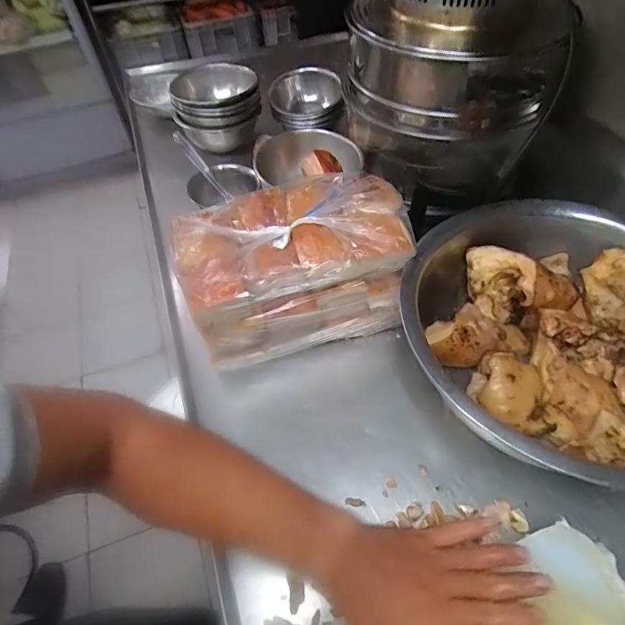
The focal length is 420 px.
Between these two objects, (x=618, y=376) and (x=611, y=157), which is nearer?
(x=618, y=376)

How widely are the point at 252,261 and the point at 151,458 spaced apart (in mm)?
257

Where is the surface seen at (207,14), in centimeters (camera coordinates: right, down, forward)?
(-48.4, -137.2, 195.2)

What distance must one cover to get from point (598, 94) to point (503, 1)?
229 millimetres

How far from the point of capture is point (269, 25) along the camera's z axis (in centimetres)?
199.6

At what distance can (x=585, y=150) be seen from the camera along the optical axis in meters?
0.67

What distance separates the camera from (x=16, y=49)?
1758 mm

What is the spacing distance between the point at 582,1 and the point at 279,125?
0.54 meters

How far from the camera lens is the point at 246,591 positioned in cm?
42.8

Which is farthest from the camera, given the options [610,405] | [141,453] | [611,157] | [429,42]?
[611,157]

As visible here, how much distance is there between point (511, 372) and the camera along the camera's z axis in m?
0.51

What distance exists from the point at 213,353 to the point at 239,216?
183 millimetres

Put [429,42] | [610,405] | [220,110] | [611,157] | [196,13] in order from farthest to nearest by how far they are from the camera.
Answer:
1. [196,13]
2. [220,110]
3. [611,157]
4. [429,42]
5. [610,405]

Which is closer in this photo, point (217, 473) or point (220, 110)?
point (217, 473)

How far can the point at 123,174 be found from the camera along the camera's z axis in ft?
6.90

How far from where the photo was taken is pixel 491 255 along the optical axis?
0.58 m

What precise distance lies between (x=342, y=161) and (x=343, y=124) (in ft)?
0.70

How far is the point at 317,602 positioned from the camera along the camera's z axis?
42.4cm

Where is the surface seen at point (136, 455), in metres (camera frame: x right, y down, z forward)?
(-0.130, 0.106, 0.314)

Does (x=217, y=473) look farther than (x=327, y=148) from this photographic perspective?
No

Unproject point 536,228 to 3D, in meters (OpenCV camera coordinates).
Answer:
(0.321, -0.120, 0.610)

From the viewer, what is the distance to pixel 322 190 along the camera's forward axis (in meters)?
0.58

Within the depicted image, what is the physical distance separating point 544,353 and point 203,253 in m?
0.45
